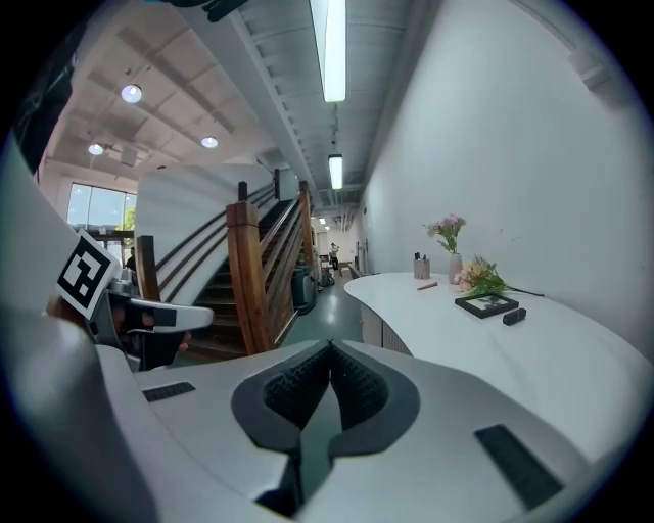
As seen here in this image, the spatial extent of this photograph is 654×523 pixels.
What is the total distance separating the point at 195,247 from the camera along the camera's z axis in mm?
1867

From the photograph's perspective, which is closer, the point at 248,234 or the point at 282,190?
the point at 248,234

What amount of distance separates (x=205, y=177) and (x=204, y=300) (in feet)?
6.865

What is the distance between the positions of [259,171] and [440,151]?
4562mm

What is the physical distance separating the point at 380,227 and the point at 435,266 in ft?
4.863

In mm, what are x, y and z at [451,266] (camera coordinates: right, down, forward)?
(522, 15, 567)

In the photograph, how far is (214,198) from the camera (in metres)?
2.274

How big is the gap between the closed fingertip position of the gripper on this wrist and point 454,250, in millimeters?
715

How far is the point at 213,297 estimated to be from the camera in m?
1.899

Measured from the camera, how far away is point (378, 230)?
8.050ft

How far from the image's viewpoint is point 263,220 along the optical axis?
372.6 cm

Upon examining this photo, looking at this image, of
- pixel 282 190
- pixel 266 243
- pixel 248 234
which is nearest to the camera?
pixel 248 234

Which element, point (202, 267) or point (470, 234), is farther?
point (202, 267)

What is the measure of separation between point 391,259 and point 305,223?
5.884 ft

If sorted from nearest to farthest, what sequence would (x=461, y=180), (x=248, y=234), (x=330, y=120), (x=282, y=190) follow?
(x=461, y=180) < (x=248, y=234) < (x=330, y=120) < (x=282, y=190)

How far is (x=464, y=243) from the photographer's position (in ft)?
2.111

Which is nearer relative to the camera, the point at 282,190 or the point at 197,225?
the point at 197,225

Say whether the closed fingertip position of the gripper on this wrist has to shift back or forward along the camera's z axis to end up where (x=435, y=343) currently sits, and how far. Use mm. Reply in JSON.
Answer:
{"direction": "forward", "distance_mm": 135}

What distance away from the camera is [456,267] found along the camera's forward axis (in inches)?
21.34

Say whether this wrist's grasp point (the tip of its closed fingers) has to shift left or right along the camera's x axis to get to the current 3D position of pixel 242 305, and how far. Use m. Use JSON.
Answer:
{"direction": "left", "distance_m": 0.575}

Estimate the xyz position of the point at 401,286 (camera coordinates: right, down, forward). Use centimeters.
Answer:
(31.8, 10.7, 65.3)

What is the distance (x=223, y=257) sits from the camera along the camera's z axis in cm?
239.2

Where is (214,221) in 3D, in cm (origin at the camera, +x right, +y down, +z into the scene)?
(-198.2, -71.2, 223.6)

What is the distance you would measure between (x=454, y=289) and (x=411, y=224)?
913 millimetres

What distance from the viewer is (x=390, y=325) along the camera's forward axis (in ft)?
1.129

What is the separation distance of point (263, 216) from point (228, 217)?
10.851 ft

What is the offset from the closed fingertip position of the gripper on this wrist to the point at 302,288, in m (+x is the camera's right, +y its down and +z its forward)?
(-0.403, 0.341, 2.201)
